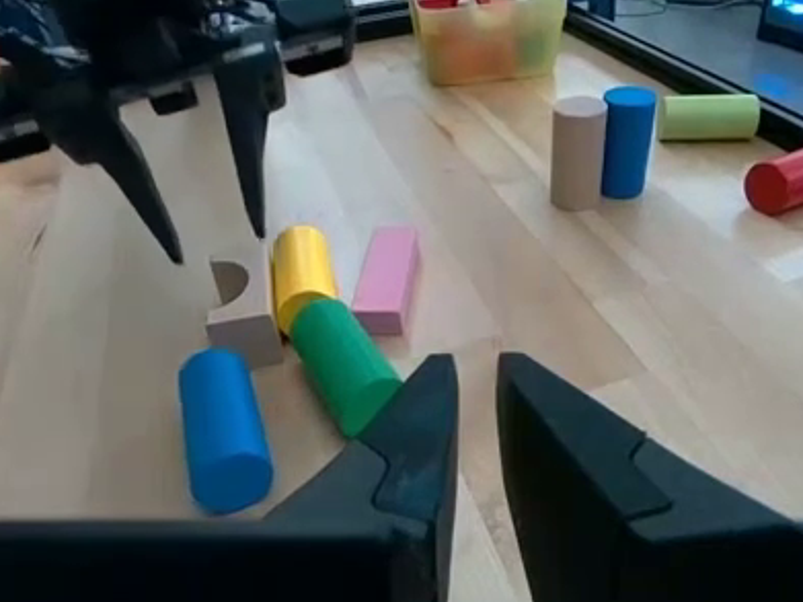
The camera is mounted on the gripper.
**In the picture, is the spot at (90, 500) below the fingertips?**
Yes.

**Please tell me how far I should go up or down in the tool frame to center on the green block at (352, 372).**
You'd move 0.071 meters down.

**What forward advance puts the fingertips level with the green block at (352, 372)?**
0.139 meters in the pointing direction.

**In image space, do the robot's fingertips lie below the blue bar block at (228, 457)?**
No.

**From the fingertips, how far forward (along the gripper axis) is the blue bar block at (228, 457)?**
0.103 meters.

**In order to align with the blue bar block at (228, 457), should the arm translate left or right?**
For the blue bar block at (228, 457), it's left.

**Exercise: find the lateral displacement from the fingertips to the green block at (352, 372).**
From here, 0.032 meters left.

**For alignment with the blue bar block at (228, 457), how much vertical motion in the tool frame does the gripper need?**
Approximately 0.086 meters down.

